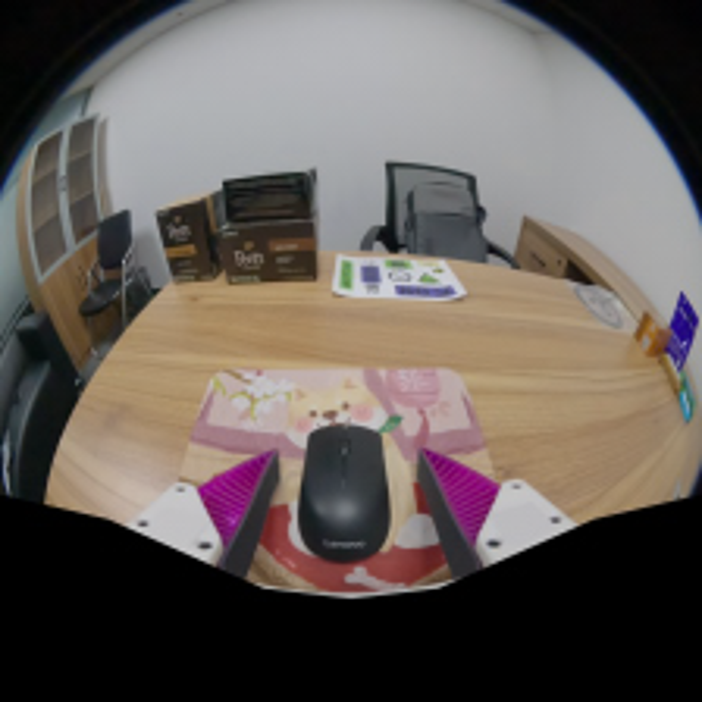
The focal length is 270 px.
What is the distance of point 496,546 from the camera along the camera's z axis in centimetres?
5.9

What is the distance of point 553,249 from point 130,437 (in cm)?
136.0

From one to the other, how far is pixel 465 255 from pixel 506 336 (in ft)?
2.450

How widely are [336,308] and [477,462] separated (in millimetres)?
251

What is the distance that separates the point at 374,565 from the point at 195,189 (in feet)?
6.470

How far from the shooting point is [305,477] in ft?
0.558

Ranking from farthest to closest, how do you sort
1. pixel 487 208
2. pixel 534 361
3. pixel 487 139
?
pixel 487 208 → pixel 487 139 → pixel 534 361

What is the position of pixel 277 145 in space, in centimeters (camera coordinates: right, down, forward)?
(-42.1, -115.8, 118.9)

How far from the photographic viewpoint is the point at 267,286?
15.78 inches

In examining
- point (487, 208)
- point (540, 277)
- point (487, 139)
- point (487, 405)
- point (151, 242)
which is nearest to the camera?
point (487, 405)

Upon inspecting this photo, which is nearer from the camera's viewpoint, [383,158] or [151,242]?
[383,158]

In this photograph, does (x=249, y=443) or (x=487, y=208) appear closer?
(x=249, y=443)

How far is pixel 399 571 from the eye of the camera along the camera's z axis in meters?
0.137

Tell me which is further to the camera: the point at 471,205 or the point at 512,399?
the point at 471,205

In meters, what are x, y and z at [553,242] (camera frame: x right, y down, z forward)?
(0.847, -0.449, 0.846)

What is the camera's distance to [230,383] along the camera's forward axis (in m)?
0.257

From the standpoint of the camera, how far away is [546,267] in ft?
3.028

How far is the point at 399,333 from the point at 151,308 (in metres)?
0.396

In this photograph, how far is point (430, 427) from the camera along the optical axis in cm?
22.4

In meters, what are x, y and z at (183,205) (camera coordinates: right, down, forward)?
(-0.264, -0.227, 0.323)

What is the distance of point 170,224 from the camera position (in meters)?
0.338

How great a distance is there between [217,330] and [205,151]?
64.82 inches

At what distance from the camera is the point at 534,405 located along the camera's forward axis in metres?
0.241
